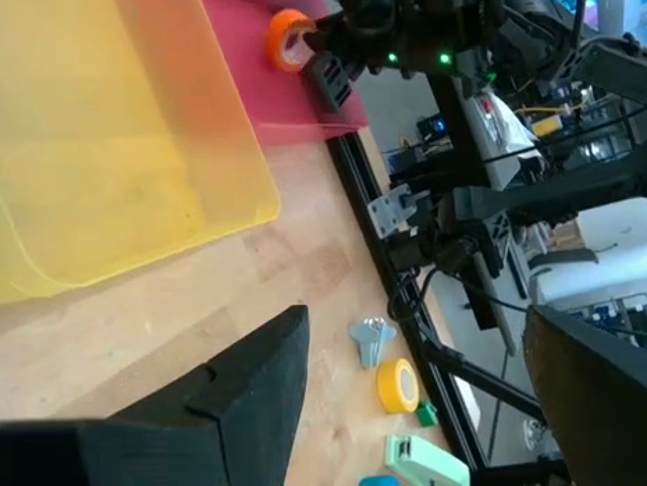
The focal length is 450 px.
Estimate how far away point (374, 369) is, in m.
0.527
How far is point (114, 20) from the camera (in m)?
0.335
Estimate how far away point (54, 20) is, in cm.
29.3
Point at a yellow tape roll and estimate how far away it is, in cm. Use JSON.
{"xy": [397, 379], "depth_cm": 52.0}
